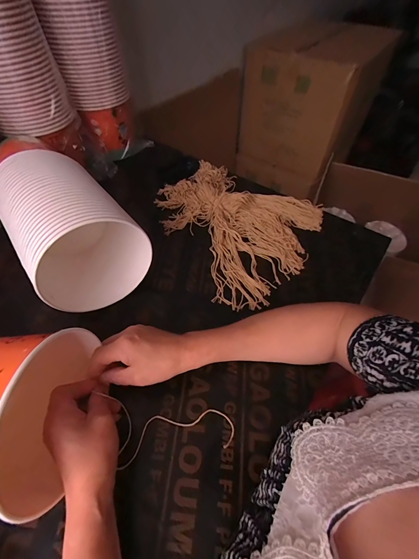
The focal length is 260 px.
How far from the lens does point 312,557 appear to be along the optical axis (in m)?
0.18

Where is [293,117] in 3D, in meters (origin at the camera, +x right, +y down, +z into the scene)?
(0.353, -0.677, 1.091)

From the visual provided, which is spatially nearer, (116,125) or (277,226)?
(277,226)

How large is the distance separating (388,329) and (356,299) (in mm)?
194

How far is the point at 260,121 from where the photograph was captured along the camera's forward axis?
121.6 cm

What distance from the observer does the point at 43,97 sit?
1.593ft

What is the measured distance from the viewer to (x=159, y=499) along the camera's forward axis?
287 mm

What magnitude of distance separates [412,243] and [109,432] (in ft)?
4.77

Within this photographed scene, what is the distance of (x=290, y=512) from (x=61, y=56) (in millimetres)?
789

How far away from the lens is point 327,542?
16.6 centimetres

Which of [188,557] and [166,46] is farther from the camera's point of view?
[166,46]

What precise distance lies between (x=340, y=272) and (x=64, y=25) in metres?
0.69

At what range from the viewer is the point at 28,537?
0.879 ft

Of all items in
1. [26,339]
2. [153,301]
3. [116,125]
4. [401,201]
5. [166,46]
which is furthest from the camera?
[166,46]

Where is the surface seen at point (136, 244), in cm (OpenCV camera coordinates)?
(-12.3, -5.9, 43.9)

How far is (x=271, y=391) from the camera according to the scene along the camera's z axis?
354 mm

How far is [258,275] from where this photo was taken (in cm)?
46.8

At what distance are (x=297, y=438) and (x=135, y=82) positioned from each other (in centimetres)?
165.4

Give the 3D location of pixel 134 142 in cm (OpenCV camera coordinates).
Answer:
(-22.7, -41.1, 78.5)

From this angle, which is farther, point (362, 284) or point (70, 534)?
point (362, 284)

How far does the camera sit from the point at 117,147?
693 mm

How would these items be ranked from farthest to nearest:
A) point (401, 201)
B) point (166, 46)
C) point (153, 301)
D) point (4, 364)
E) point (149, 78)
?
1. point (149, 78)
2. point (166, 46)
3. point (401, 201)
4. point (153, 301)
5. point (4, 364)

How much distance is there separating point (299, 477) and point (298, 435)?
0.04m
